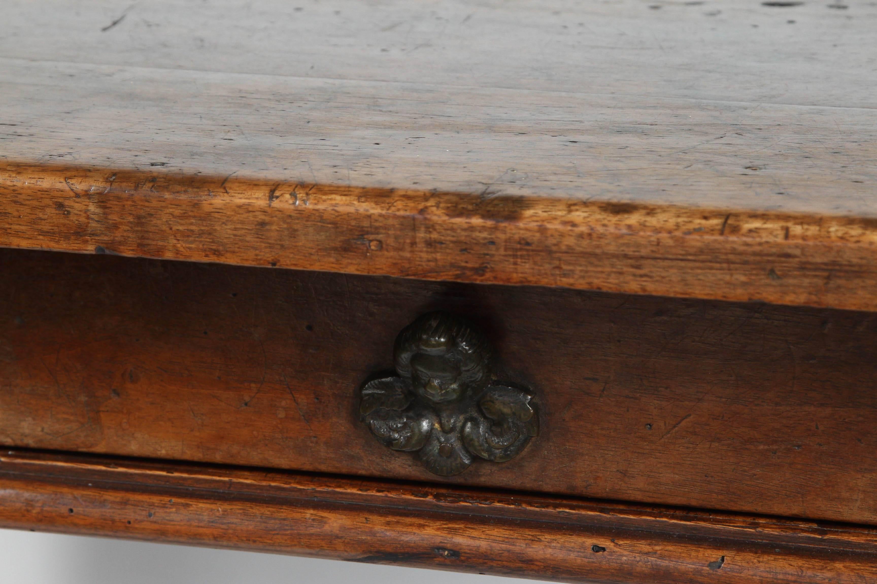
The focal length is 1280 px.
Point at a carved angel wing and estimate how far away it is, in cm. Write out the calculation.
Pixel: (394, 414)
Opposite edges: (368, 383), (421, 447)
Apparent span = sqrt((421 - 368)^2 + (447 - 383)^2) = 83 px
Physical span ≈ 2.5 cm
Distance = focal length * physical span / apparent span = 1280 * 2.5 / 83 = 38.6 cm
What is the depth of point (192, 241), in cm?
33.6
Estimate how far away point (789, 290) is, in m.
0.31
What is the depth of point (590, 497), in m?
0.39
